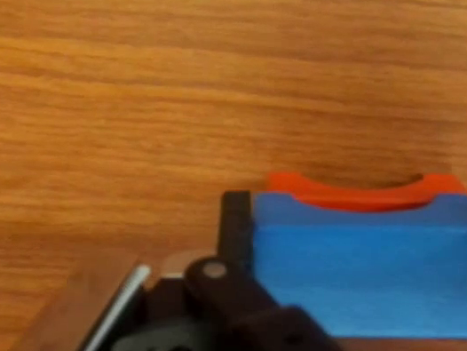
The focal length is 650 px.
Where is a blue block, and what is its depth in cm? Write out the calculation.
Location: (377, 278)
Edges: (376, 336), (377, 212)
Size in the image = √((377 − 376)² + (336 − 212)²) = 124 px
Actual size ≈ 3.0 cm
Depth = focal length × actual size / size in the image = 650 × 3.0 / 124 = 15.7 cm
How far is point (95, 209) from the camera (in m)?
0.226
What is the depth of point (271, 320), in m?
0.099
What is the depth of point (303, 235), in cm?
15.7
